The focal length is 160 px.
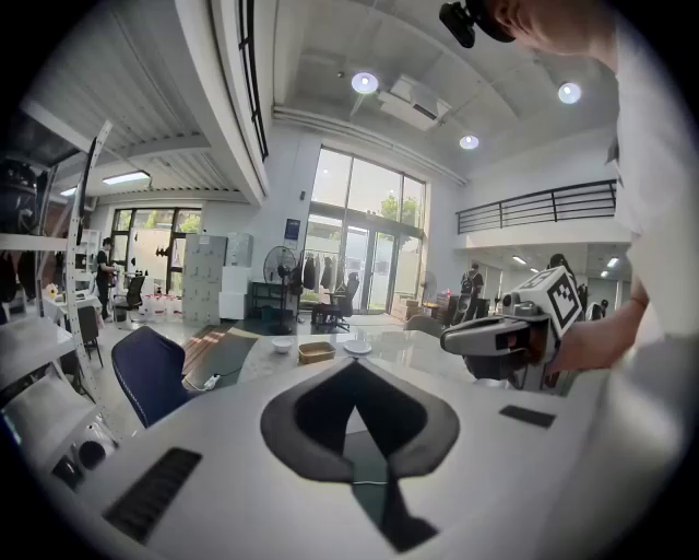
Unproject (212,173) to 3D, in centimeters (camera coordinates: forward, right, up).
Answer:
(209.8, -246.5, 185.9)

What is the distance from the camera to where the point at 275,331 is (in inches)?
98.51

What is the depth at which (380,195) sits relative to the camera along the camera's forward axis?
436.9cm

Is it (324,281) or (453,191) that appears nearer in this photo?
(324,281)

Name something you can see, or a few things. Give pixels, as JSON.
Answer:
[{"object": "container", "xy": [317, 351]}]

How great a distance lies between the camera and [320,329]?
2.972m

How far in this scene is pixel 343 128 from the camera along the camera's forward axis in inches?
128.70

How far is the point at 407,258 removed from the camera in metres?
4.684

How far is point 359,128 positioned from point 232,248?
13.418 ft

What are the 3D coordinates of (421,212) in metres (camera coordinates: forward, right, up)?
(4.810, 2.188, 2.085)

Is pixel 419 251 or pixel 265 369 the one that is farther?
pixel 419 251

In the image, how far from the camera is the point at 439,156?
4.222 m

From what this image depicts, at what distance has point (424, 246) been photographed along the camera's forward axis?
4.684 meters

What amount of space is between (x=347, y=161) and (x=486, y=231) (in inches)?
172.49

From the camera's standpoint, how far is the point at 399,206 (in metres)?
4.560

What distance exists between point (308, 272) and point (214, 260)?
74.66 inches

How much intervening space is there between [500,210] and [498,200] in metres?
0.319

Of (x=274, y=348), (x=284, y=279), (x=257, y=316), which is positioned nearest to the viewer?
(x=274, y=348)
